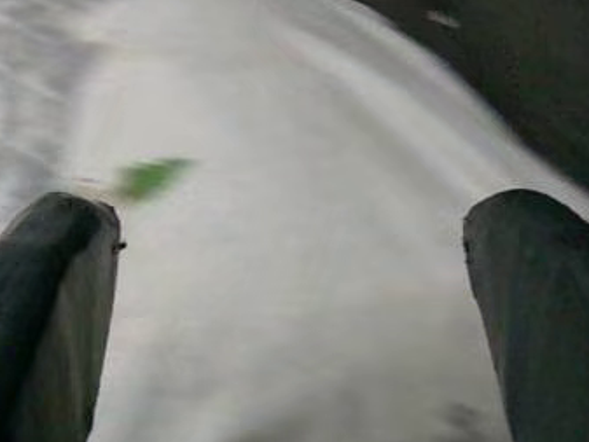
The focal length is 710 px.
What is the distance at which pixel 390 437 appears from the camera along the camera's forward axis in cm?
33.5

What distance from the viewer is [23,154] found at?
25.31 inches

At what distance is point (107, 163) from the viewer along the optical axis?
1.452 ft

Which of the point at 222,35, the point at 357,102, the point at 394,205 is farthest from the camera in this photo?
the point at 222,35

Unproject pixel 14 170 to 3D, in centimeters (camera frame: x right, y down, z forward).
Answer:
(-25.2, -4.5, 62.1)

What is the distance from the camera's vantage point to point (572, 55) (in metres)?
0.463

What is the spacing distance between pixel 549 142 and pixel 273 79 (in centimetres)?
18.8

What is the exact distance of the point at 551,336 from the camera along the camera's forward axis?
0.082 metres

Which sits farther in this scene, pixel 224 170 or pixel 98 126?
pixel 98 126

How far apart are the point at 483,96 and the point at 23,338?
1.727 feet

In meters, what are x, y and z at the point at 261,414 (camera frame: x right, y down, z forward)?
(-0.015, 0.086, 0.324)

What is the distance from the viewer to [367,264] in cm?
35.2

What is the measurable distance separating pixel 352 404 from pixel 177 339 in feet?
0.278

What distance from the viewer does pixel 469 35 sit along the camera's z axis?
1.862ft

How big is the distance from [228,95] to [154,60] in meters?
0.089

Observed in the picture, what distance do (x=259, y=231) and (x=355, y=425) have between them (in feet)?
0.338

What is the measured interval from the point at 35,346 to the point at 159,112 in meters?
0.404

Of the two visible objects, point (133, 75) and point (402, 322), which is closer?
point (402, 322)

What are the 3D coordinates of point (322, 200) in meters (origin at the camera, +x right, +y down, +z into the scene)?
(0.014, -0.012, 0.378)

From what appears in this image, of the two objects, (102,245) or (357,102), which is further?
(357,102)

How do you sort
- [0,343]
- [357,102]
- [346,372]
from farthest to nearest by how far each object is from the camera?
1. [357,102]
2. [346,372]
3. [0,343]

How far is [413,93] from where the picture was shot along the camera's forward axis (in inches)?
17.84

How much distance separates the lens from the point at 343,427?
331 mm
